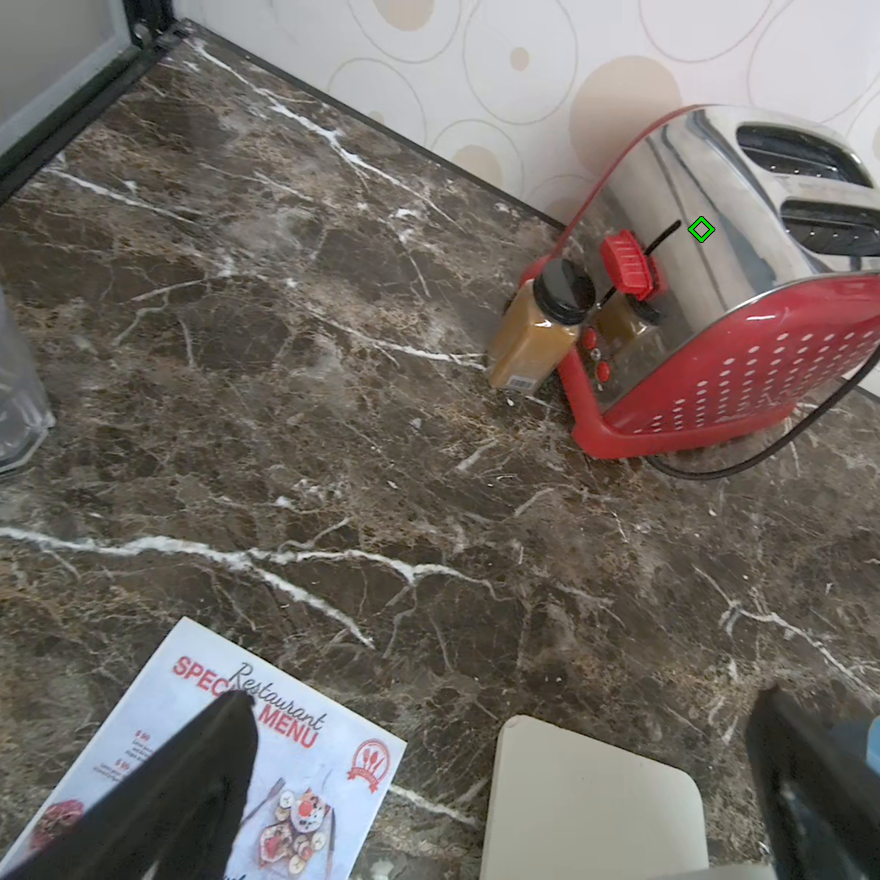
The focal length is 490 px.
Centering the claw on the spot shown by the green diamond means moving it 12 cm right and 6 cm up.
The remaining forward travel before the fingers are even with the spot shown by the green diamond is 26 cm.
